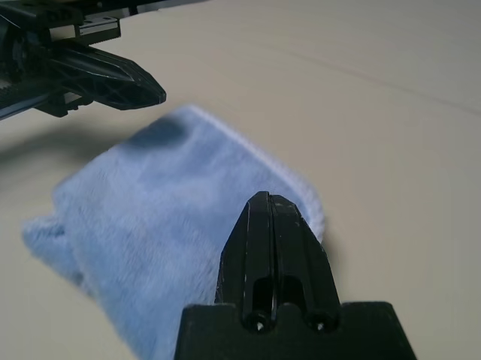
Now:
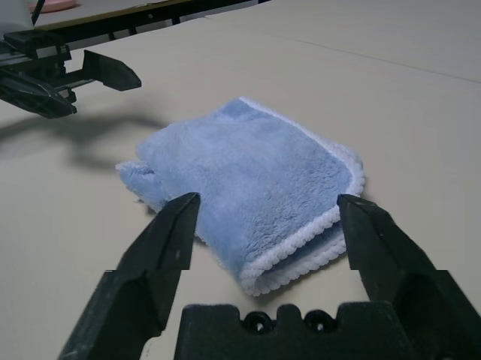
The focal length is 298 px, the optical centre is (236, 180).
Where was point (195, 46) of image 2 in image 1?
[146, 44]
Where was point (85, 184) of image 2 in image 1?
out of view
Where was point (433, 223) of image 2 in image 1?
[406, 274]
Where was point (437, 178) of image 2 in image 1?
[407, 212]
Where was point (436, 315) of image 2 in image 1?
on the gripper
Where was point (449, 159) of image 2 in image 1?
[418, 187]
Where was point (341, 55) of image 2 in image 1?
[304, 58]
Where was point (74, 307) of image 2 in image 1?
out of view
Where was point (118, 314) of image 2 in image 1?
on the gripper
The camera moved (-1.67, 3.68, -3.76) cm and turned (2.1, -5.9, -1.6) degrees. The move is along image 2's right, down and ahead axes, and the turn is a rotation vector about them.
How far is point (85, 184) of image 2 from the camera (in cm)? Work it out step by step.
In image 1: out of view, so can't triangulate
Depth ≈ 25.5 cm
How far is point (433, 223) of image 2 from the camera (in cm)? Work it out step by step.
In image 1: (406, 274)
Lens distortion: small
With the camera's turn undone = (406, 274) rotated by (-2.1, 5.9, 1.6) degrees = (449, 299)
Parallax in y = 299 - 223 = 76 px
Pixels from centre = 299 - 180 = 119 px
Depth = (focal length × move down - pixels from centre × move ahead) / parallax = (298 × 3.68 - 119 × (-3.76)) / 76 = (1096.64 - (-447.44)) / 76 = 1544.08 / 76 = 20.3 cm
